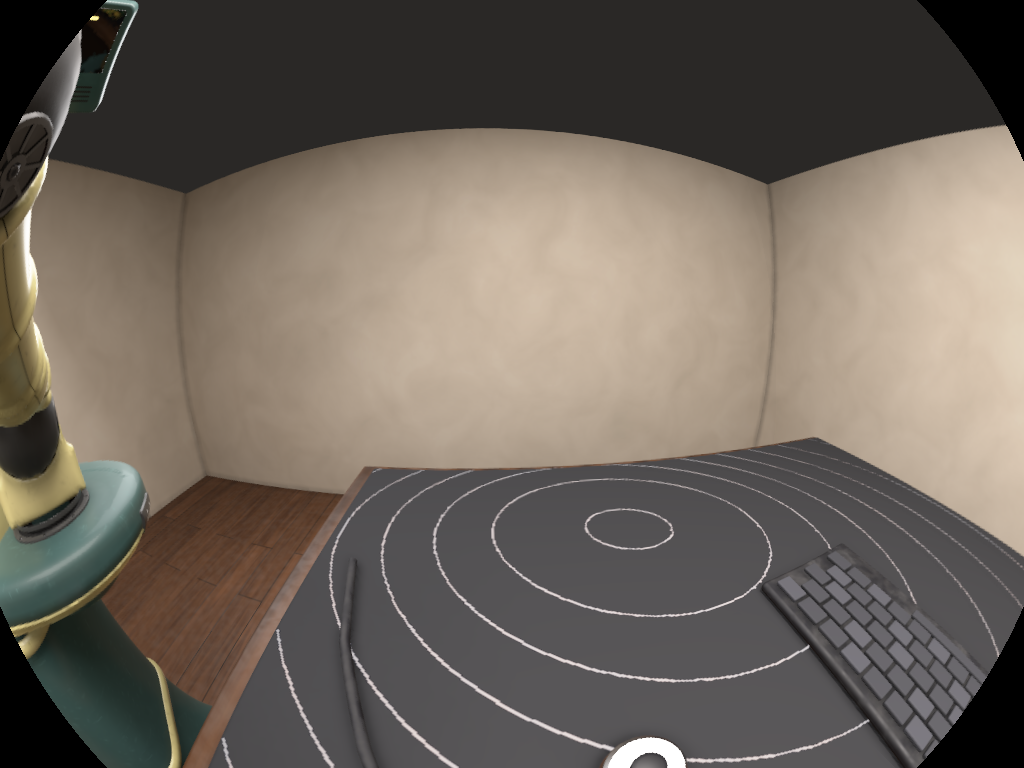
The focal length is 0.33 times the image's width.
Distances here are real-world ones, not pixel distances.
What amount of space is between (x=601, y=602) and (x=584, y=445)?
156.9cm

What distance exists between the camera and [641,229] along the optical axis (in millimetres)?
1692

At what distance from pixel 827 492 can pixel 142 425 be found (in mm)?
3305

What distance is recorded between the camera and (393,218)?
159.5 centimetres

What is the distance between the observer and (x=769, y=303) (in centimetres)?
183.7

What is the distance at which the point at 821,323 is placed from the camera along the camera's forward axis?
4.637ft

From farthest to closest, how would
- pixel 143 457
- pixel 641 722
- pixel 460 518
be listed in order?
pixel 143 457 → pixel 460 518 → pixel 641 722

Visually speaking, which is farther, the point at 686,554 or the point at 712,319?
the point at 712,319

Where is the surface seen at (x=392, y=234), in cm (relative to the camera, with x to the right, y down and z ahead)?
(-64.4, -80.6, 161.5)

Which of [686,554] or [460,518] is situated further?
[460,518]

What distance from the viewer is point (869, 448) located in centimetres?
104.3

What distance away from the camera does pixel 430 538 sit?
1.857ft

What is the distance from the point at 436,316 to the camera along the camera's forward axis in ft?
5.682

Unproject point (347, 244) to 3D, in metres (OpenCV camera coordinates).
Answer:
(-0.912, -0.774, 1.604)

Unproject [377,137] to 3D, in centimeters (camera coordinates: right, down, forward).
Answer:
(-77.6, -142.2, 146.8)

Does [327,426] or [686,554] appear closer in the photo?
[686,554]

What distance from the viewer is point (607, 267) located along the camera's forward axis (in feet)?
5.682

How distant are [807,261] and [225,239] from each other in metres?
3.769

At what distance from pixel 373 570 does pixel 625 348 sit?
1708 millimetres

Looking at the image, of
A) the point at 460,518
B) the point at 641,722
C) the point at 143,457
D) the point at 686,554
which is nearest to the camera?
the point at 641,722

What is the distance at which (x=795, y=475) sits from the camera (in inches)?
27.52

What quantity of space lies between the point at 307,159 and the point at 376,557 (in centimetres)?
215.9

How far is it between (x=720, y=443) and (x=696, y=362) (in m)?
0.654
